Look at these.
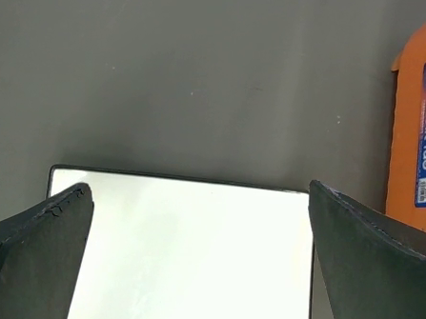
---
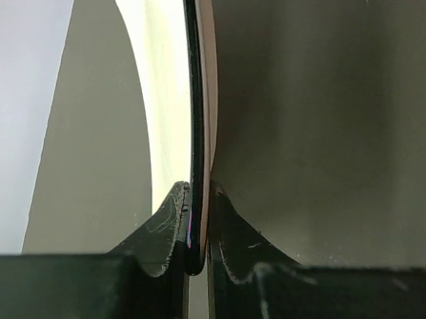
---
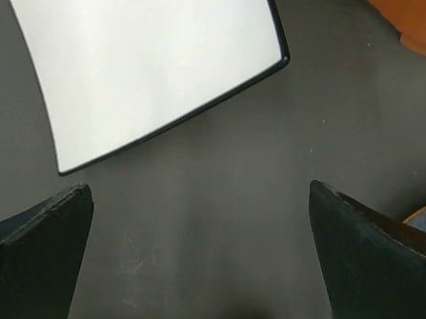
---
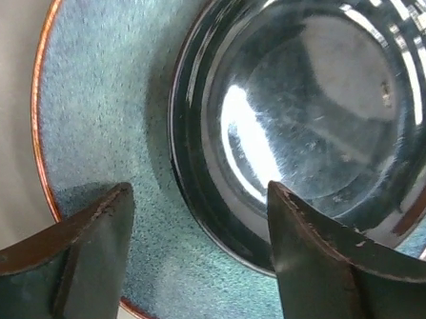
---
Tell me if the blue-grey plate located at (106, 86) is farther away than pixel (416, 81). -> no
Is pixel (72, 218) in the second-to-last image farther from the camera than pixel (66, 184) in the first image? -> no
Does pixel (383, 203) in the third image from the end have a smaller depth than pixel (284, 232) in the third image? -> yes
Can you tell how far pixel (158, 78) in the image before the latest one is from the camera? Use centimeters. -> about 23.4 centimetres
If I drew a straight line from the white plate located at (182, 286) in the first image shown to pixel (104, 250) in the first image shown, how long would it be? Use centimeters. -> about 6.7 centimetres
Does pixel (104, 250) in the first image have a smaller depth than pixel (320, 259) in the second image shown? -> no
